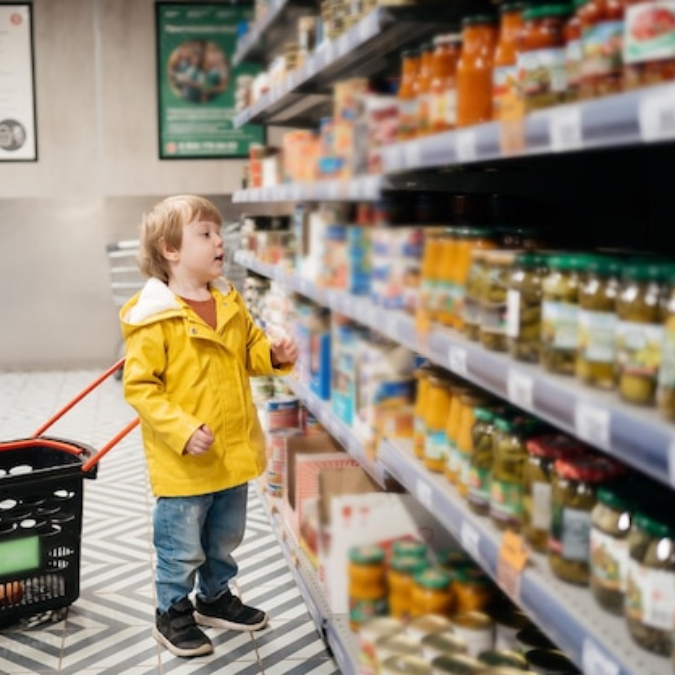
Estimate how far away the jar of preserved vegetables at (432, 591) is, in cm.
215.2
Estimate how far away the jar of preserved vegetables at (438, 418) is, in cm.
218.6
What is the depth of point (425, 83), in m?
2.082
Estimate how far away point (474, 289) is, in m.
1.948
